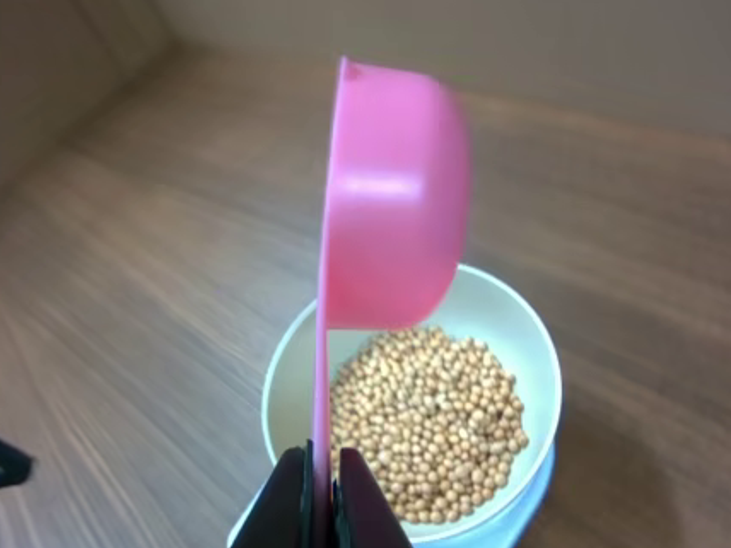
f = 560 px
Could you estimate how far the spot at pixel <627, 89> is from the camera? Around 0.489 metres
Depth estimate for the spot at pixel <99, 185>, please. Around 0.735 metres
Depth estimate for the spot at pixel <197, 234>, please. Around 0.606 metres
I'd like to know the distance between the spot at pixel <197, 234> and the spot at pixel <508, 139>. Around 0.341 metres
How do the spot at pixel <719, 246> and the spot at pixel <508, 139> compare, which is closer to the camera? The spot at pixel <719, 246>
